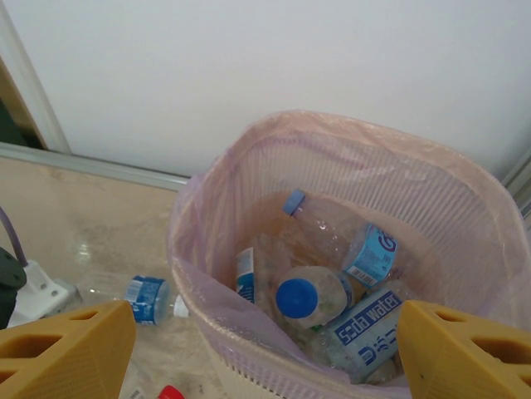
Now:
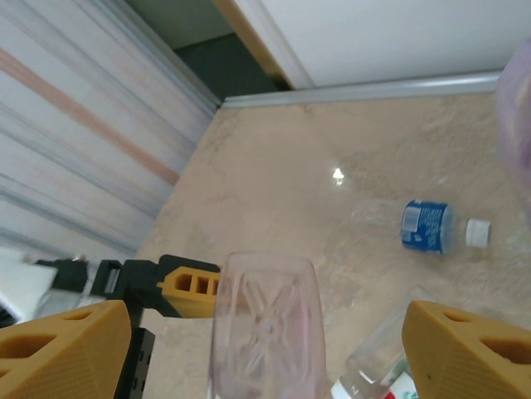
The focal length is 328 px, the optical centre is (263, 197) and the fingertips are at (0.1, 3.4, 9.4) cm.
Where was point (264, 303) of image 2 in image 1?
out of view
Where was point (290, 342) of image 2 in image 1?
out of view
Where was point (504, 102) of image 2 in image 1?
[175, 210]
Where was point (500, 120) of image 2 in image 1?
[171, 220]
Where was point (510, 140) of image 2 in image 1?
[172, 237]
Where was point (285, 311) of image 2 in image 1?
out of view
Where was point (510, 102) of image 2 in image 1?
[178, 211]
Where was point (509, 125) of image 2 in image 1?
[175, 226]
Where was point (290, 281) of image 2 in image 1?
out of view
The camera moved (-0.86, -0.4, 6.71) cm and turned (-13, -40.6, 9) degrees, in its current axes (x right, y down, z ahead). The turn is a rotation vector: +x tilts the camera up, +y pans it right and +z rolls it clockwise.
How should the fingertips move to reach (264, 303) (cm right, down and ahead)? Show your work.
Match in image 1: out of view, so can't triangulate
Estimated depth ≈ 13.9 cm
Right of the camera = (x - centre x) × depth / focal length = (264 - 263) × 13.9 / 328 = 0.0 cm
Down from the camera = (y - centre y) × depth / focal length = (303 - 197) × 13.9 / 328 = 4.5 cm
Offset = (right, down, depth) - fingertips = (0.0, 4.5, 13.9) - (0.1, 3.4, 9.4) = (-0.1, 1.1, 4.5) cm
Would closing now pinch that exact spot? no
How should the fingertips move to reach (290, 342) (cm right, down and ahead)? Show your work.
Match in image 1: out of view, so can't triangulate
Estimated depth ≈ 13.2 cm
Right of the camera = (x - centre x) × depth / focal length = (290 - 263) × 13.2 / 328 = 1.1 cm
Down from the camera = (y - centre y) × depth / focal length = (342 - 197) × 13.2 / 328 = 5.8 cm
Offset = (right, down, depth) - fingertips = (1.1, 5.8, 13.2) - (0.1, 3.4, 9.4) = (1.0, 2.4, 3.8) cm
Would closing now pinch that exact spot? no
